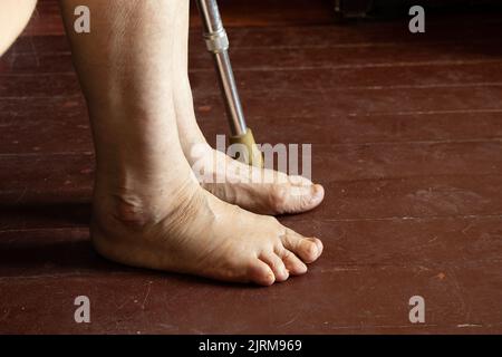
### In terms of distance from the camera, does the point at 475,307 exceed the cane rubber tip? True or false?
false

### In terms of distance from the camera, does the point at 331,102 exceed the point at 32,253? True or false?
true

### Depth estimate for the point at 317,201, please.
The scene depth at the point at 317,201 is 1.35 meters.

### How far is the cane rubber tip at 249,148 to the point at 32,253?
The direct distance between the cane rubber tip at 249,148 and the point at 32,253 works out to 0.28 meters.

